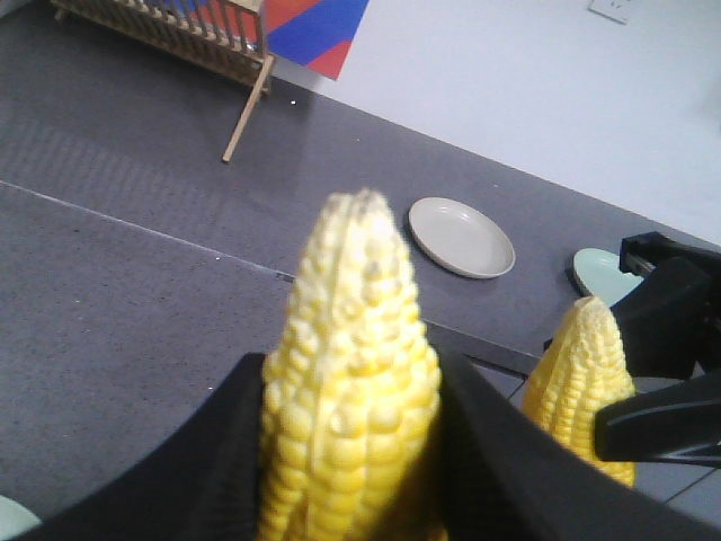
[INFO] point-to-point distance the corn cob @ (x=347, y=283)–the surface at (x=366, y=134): 110.0 centimeters
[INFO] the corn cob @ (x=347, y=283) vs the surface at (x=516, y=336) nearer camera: the corn cob @ (x=347, y=283)
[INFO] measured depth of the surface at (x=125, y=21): 107.7 centimeters
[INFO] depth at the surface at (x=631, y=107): 117.4 centimeters
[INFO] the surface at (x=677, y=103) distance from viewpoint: 115.5 centimeters
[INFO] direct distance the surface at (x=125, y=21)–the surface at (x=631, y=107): 103.6 centimeters
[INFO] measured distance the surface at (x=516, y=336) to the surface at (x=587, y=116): 59.7 centimeters
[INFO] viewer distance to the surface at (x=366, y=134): 116.5 centimeters
